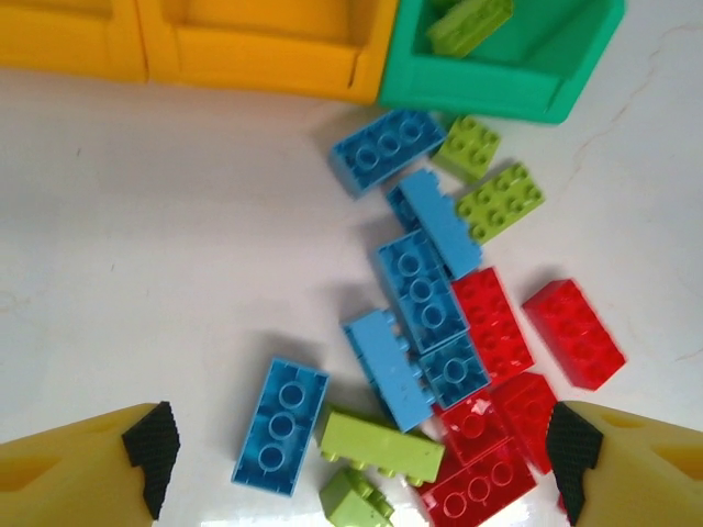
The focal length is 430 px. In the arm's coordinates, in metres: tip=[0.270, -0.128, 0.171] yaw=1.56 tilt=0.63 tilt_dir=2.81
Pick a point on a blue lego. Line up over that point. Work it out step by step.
Blue lego: at (293, 389)
Going straight down, the gripper lands at: (300, 367)
Offset right in the picture ≈ -0.004 m
Offset up in the picture ≈ -0.011 m
Picture right, in the arm's axes = (cos(yaw), sin(yaw)) = (cos(1.56), sin(1.56)) = (0.011, 1.000)
Picture up, in the arm's axes = (-sin(yaw), cos(yaw)) = (-1.000, 0.011)
Move = offset right × picture right + offset up × picture up = -0.004 × (0.011, 1.000) + (-0.011) × (-1.000, 0.011) = (0.011, -0.004) m
Target = tip + move = (0.270, -0.128) + (0.011, -0.004) = (0.281, -0.132) m
Length of the move = √(0.011² + (-0.004)²) = 0.012 m
Lined up already (within 0.02 m)? 0.012 < 0.02, so yes
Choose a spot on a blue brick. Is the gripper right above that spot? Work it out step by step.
Blue brick: at (379, 350)
Going straight down, the gripper lands at: (300, 367)
Offset right in the picture ≈ 0.040 m
Offset up in the picture ≈ 0.008 m
Picture right, in the arm's axes = (cos(yaw), sin(yaw)) = (cos(1.56), sin(1.56)) = (0.011, 1.000)
Picture up, in the arm's axes = (-sin(yaw), cos(yaw)) = (-1.000, 0.011)
Move = offset right × picture right + offset up × picture up = 0.040 × (0.011, 1.000) + 0.008 × (-1.000, 0.011) = (-0.008, 0.040) m
Target = tip + move = (0.270, -0.128) + (-0.008, 0.040) = (0.262, -0.088) m
Length of the move = √((-0.008)² + 0.040²) = 0.041 m
Lined up (within 0.02 m)? 0.041 ≥ 0.02, so no
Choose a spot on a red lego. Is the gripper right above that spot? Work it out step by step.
Red lego: at (579, 343)
Going straight down, the gripper lands at: (300, 367)
Offset right in the picture ≈ 0.169 m
Offset up in the picture ≈ 0.010 m
Picture right, in the arm's axes = (cos(yaw), sin(yaw)) = (cos(1.56), sin(1.56)) = (0.011, 1.000)
Picture up, in the arm's axes = (-sin(yaw), cos(yaw)) = (-1.000, 0.011)
Move = offset right × picture right + offset up × picture up = 0.169 × (0.011, 1.000) + 0.010 × (-1.000, 0.011) = (-0.008, 0.169) m
Target = tip + move = (0.270, -0.128) + (-0.008, 0.169) = (0.262, 0.041) m
Length of the move = √((-0.008)² + 0.169²) = 0.169 m
Lined up (within 0.02 m)? 0.169 ≥ 0.02, so no
